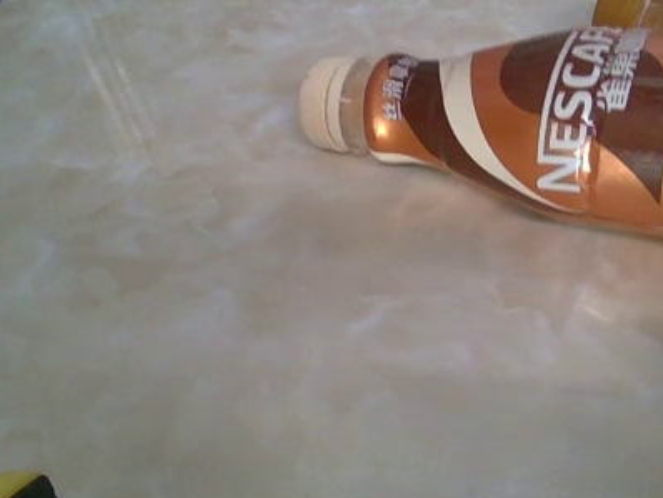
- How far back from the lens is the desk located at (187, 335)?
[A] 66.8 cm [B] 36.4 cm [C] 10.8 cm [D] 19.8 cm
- D
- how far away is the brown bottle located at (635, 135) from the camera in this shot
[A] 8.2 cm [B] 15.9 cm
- B
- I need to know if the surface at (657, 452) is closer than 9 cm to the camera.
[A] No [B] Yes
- A
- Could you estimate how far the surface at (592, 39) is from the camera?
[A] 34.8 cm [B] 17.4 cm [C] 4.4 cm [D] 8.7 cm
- B
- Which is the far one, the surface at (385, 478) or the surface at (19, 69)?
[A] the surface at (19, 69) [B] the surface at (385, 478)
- A
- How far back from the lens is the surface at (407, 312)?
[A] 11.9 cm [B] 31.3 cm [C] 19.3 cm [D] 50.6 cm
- C
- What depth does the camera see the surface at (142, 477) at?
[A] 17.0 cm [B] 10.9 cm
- A
